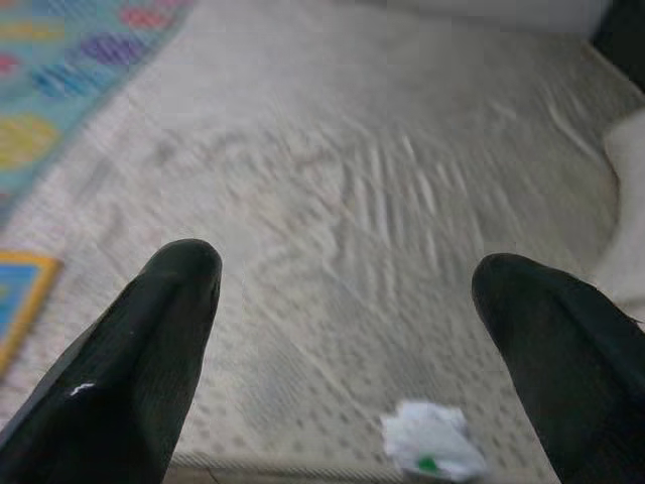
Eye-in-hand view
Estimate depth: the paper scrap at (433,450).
Approximately 37.6 cm
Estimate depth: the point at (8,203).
Approximately 53.7 cm
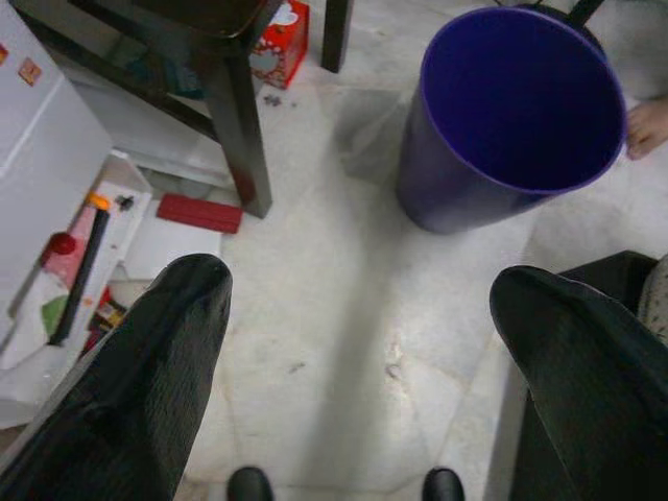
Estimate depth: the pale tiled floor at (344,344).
Approximately 74.2 cm
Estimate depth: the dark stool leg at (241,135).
Approximately 51.4 cm
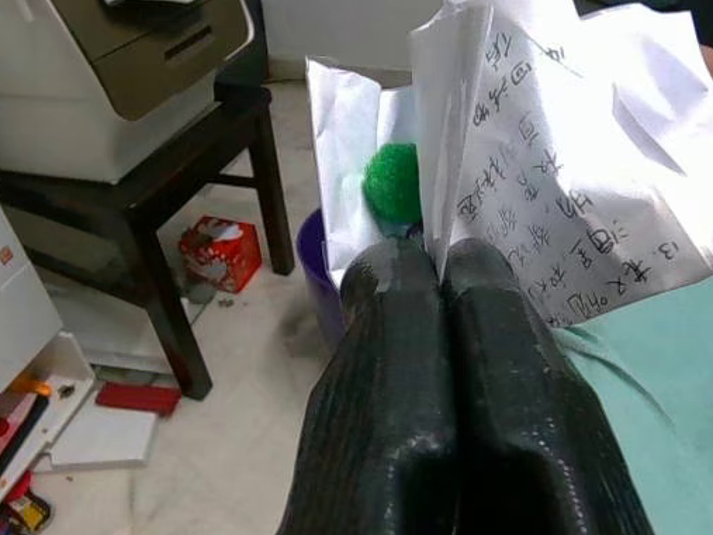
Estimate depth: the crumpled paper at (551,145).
Approximately 9.9 cm
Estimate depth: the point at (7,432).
Approximately 98.1 cm
